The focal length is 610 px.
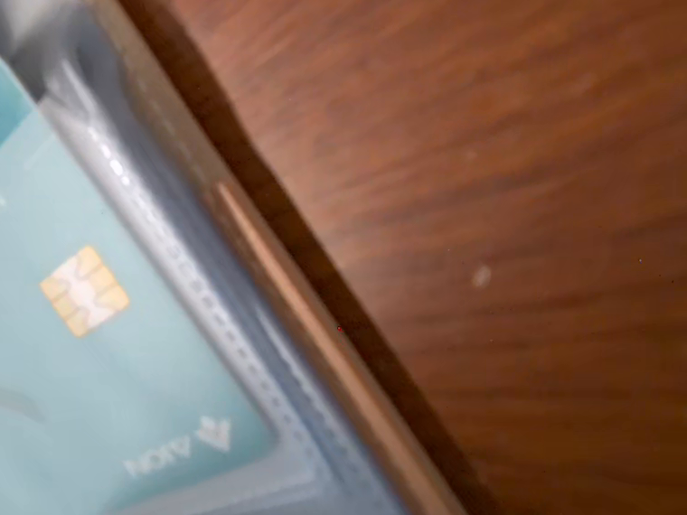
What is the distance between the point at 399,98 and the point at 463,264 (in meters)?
0.017

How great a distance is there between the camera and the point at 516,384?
0.239 feet

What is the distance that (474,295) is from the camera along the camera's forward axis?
0.071 m

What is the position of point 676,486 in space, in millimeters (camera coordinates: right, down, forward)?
(28, 20, 72)

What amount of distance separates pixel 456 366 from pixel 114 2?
0.054 meters

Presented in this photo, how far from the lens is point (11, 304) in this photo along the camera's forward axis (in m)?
0.076

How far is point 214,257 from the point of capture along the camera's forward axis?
6.9 cm

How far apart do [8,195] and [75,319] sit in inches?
0.69

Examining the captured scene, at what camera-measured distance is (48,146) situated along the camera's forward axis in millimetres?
66

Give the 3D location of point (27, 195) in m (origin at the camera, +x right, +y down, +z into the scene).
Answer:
(-0.039, -0.007, 0.069)

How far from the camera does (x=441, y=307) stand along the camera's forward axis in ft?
0.237

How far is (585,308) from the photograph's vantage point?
0.068 m

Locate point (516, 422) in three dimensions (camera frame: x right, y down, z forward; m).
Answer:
(0.016, 0.016, 0.074)

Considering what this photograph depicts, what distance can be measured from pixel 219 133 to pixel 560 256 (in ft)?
0.117

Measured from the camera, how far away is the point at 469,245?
0.069 m

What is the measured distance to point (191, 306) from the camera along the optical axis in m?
0.070

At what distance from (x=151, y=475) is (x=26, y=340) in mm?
25
